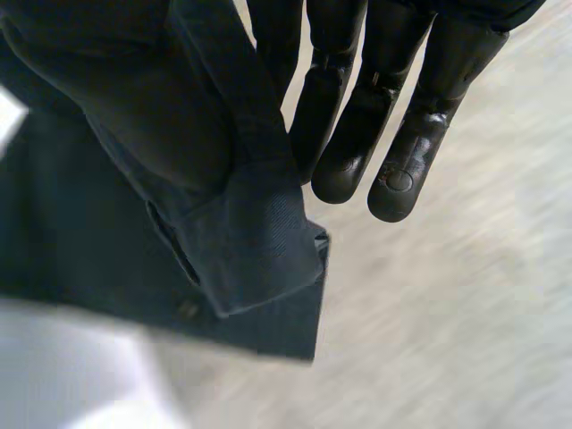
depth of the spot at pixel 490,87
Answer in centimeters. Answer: Roughly 60.5 centimeters.
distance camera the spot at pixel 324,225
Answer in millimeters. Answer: About 576 millimeters from the camera.
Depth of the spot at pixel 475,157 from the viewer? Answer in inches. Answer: Maybe 23.0 inches.
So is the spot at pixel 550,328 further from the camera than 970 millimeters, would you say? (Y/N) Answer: N
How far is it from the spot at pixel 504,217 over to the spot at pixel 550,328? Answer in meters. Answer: My estimate is 0.176 meters.
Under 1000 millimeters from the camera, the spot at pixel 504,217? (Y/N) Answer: Y
